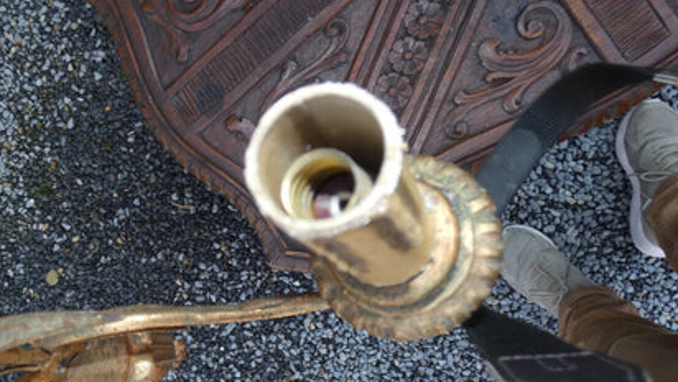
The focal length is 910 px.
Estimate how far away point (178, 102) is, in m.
1.36
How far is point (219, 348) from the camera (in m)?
1.57
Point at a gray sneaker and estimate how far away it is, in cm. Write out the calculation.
Location: (652, 162)
Endpoints: (642, 251), (659, 101)
Apparent size = √((659 − 642)² + (251 − 101)²) = 151 px
True size ≈ 23.0 cm
Depth = focal length × true size / apparent size = 910 × 23.0 / 151 = 138.6 cm
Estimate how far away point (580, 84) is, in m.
0.90
